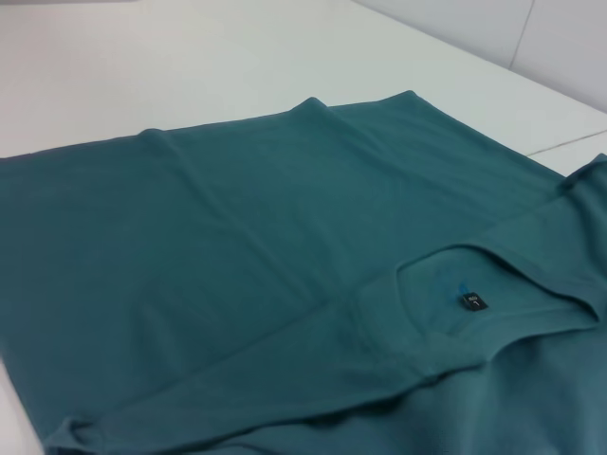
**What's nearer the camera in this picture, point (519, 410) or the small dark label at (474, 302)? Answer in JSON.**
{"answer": "point (519, 410)"}

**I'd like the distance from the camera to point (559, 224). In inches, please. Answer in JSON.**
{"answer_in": 19.4}

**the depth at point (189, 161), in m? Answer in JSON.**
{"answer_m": 0.486}

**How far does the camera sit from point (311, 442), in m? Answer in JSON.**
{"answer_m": 0.280}

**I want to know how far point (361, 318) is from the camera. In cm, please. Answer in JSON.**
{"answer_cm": 35.9}

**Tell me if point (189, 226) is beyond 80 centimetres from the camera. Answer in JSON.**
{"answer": false}

